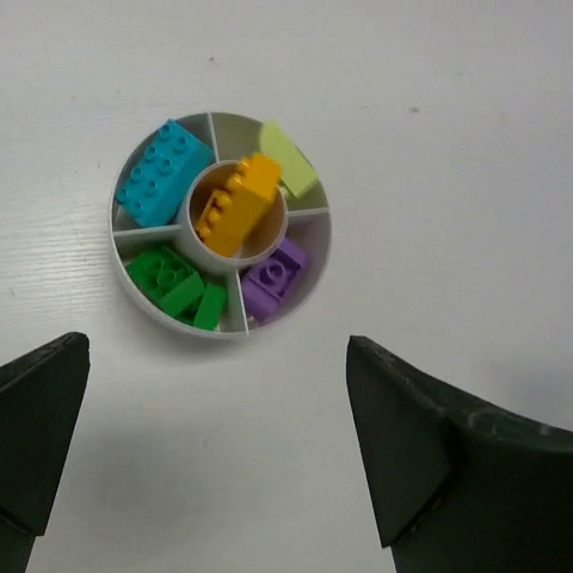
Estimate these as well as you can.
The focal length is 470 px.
**From the tips of the fingers, how far forward along the approach axis is the lego at (x=152, y=193)?**
Approx. 13.9 centimeters.

**Does the extended centerline of the gripper come within 4.5 centimeters of the lego at (x=152, y=193)? (Y/N)**
N.

